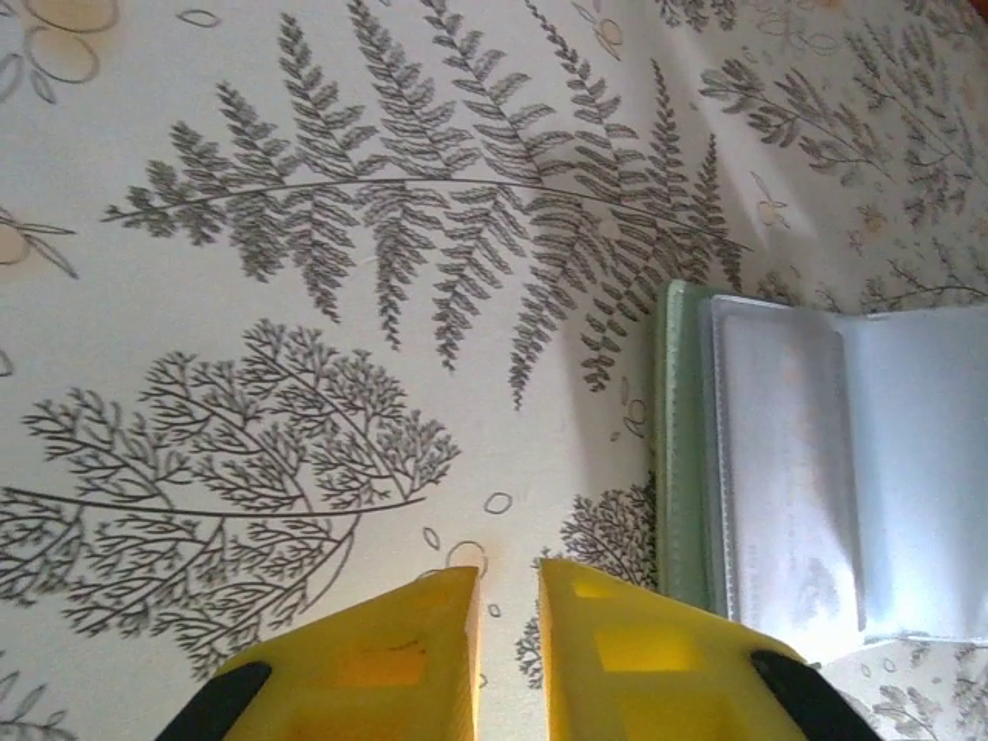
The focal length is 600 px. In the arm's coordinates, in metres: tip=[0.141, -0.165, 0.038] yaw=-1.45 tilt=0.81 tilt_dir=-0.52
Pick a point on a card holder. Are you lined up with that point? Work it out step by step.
Card holder: pixel (803, 463)
Spot straight below the gripper: (432, 569)
Error right in the image ≈ 0.103 m
Error up in the image ≈ 0.020 m
Image right, in the arm's axes = (cos(yaw), sin(yaw)) = (cos(-1.45), sin(-1.45)) = (0.121, -0.993)
Image up, in the arm's axes = (-sin(yaw), cos(yaw)) = (0.993, 0.121)
Move = error right * image right + error up * image up = 0.103 * (0.121, -0.993) + 0.020 * (0.993, 0.121) = (0.032, -0.100) m
Goal = tip + move = (0.141, -0.165) + (0.032, -0.100) = (0.173, -0.265) m
Length of the move = sqrt(0.032^2 + (-0.100)^2) = 0.105 m
Lined up (within 0.02 m)? 0.105 >= 0.02, so no
